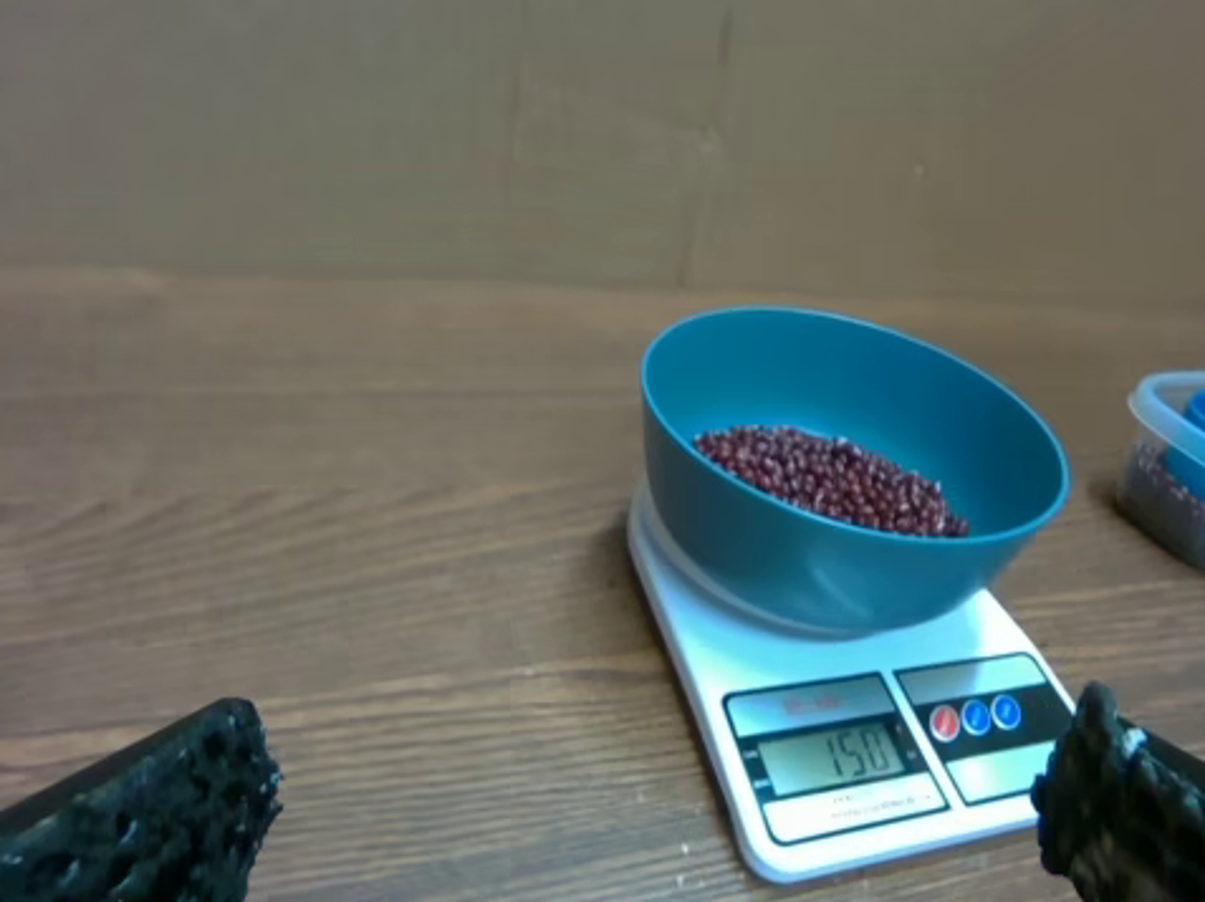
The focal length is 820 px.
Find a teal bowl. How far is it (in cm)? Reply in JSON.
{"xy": [819, 375], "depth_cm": 39.6}
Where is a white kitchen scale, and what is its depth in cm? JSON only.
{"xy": [877, 733], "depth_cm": 29.8}
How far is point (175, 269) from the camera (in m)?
0.535
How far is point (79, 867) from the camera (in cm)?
6.6
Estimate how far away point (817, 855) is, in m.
0.256
